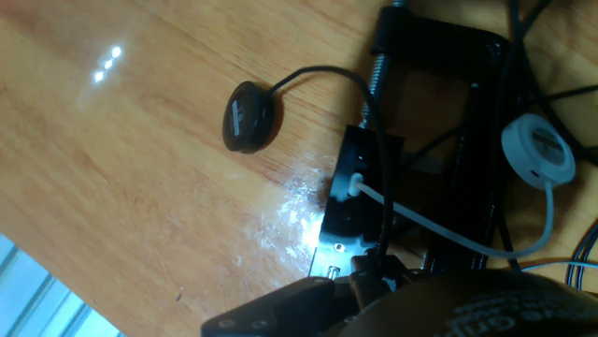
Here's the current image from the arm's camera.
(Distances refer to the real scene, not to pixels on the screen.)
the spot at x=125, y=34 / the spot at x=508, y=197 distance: 37.6 centimetres
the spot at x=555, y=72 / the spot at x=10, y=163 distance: 50.7 centimetres
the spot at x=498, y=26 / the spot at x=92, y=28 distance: 37.0 centimetres
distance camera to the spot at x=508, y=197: 35.7 centimetres
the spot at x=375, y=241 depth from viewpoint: 28.9 centimetres
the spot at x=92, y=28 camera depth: 40.6 centimetres
